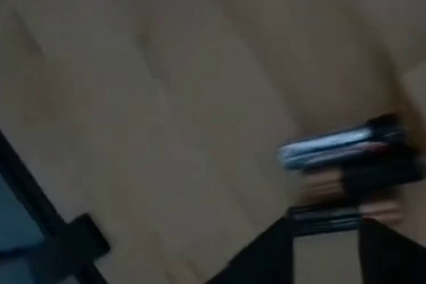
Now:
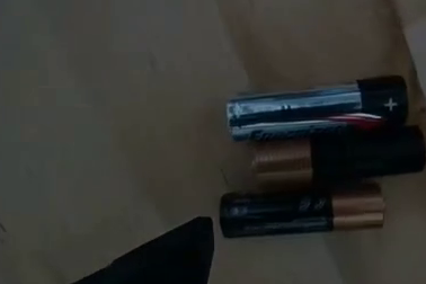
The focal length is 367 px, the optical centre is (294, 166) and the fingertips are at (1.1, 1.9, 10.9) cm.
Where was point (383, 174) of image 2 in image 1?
[394, 183]
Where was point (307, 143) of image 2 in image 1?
[338, 167]
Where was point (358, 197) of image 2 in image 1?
[378, 202]
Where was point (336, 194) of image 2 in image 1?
[362, 201]
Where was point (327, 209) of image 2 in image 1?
[357, 212]
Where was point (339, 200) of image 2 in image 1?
[364, 205]
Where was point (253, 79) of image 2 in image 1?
[298, 128]
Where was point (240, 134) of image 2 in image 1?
[292, 166]
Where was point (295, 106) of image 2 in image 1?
[327, 143]
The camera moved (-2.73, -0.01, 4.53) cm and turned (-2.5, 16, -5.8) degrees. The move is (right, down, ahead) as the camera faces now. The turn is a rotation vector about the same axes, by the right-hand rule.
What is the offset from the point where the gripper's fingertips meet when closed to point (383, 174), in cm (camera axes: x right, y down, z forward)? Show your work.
Same point in image 1: (394, 183)
Lens distortion: small
Without the rotation = (394, 183) rotated by (2.5, -16, 5.8) degrees = (288, 171)
Disparity in x = 288 - 383 = -95 px
Pixels from centre = 288 - 294 = -6 px
Depth = (focal length * move right - pixels from centre * move ahead) / disparity = (367 * (-2.73) - (-6) * 4.53) / (-95) = (-1001.91 - (-27.18)) / (-95) = -974.73 / (-95) = 10.3 cm
Right of the camera = (x - centre x) * depth / focal length = (383 - 294) * 10.3 / 367 = 2.5 cm
Down from the camera = (y - centre y) * depth / focal length = (174 - 166) * 10.3 / 367 = 0.2 cm
From the fingertips = (right, down, depth) - fingertips = (2.5, 0.2, 10.3) - (1.1, 1.9, 10.9) = (1.4, -1.7, -0.6) cm
Between the fingers? maybe
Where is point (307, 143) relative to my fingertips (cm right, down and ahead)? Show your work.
Same point in image 1: (338, 167)
Lens distortion: small
Without the rotation = (338, 167) rotated by (2.5, -16, 5.8) degrees = (235, 150)
Disparity in x = 235 - 307 = -72 px
Pixels from centre = 235 - 294 = -59 px
Depth = (focal length * move right - pixels from centre * move ahead) / disparity = (367 * (-2.73) - (-59) * 4.53) / (-72) = (-1001.91 - (-267.27)) / (-72) = -734.64 / (-72) = 10.2 cm
Right of the camera = (x - centre x) * depth / focal length = (307 - 294) * 10.2 / 367 = 0.4 cm
Down from the camera = (y - centre y) * depth / focal length = (143 - 166) * 10.2 / 367 = -0.6 cm
From the fingertips = (right, down, depth) - fingertips = (0.4, -0.6, 10.2) - (1.1, 1.9, 10.9) = (-0.7, -2.5, -0.7) cm
Between the fingers? no
